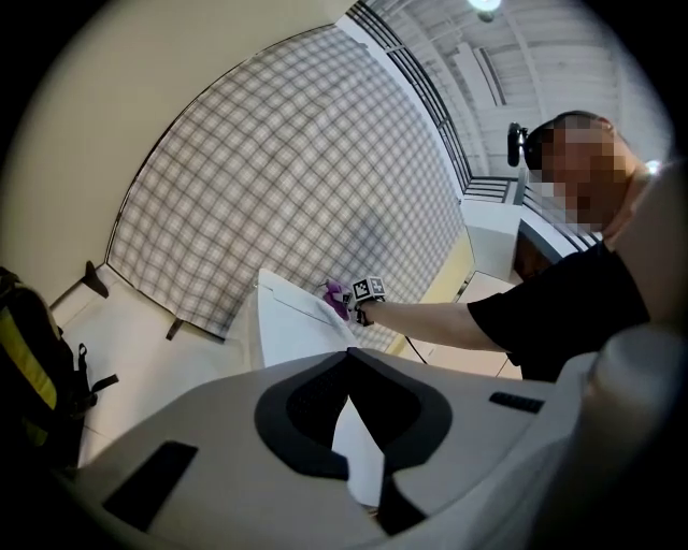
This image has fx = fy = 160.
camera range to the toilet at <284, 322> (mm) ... 367
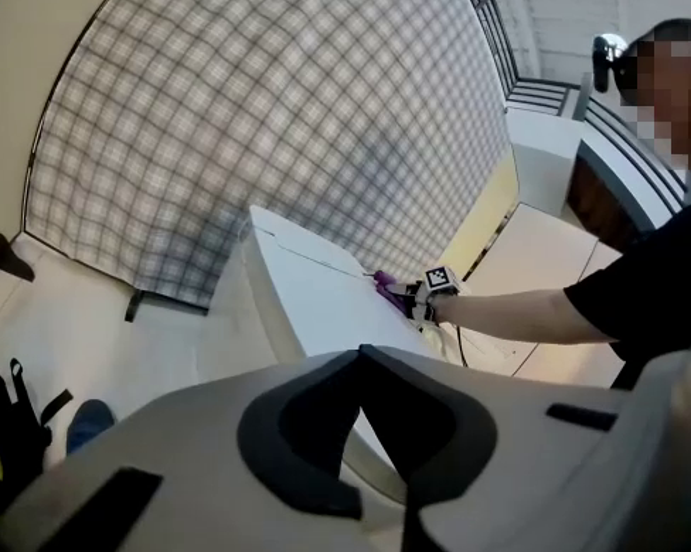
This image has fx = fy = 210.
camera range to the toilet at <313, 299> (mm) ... 340
